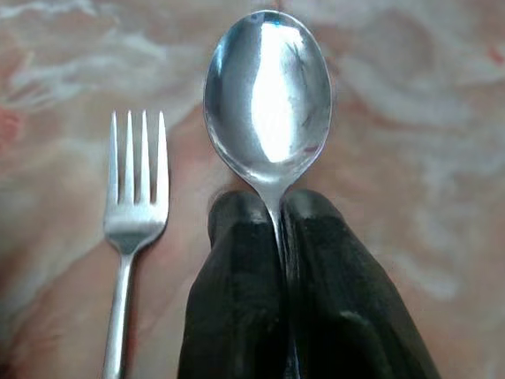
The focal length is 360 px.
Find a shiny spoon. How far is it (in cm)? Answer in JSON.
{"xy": [268, 84], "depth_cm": 11.7}
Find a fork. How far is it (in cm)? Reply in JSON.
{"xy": [130, 230], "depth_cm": 12.1}
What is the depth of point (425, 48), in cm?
19.3
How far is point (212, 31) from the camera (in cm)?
19.4
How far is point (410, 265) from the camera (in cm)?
12.4
